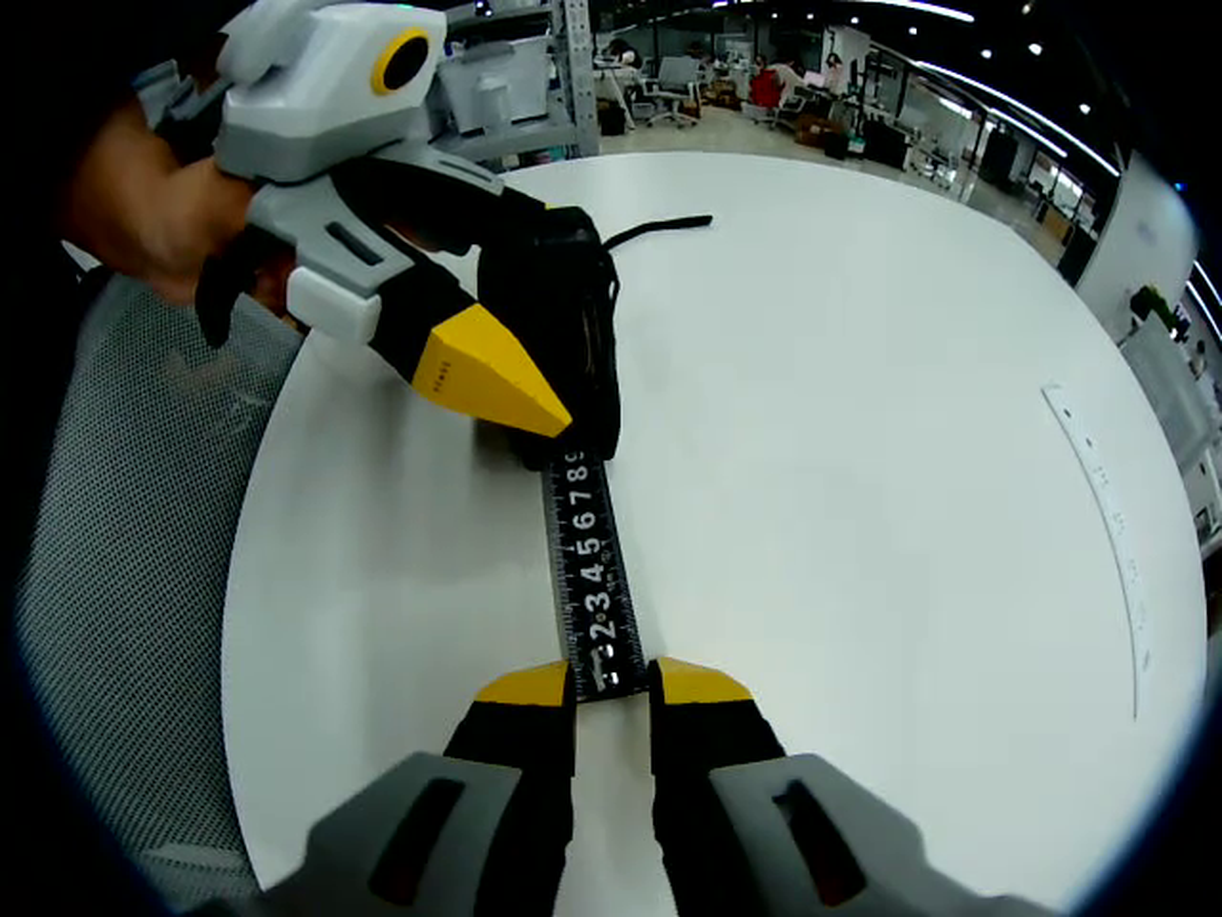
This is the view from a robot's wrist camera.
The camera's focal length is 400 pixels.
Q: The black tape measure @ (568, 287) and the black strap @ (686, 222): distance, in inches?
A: Approx. 8.2 in
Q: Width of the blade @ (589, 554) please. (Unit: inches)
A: Approx. 0.9 in
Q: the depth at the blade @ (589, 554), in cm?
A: Approx. 13.4 cm
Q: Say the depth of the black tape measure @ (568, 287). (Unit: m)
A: Approx. 0.117 m
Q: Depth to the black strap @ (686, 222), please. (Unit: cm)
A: Approx. 26.4 cm
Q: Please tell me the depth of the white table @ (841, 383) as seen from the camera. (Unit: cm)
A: Approx. 18.3 cm
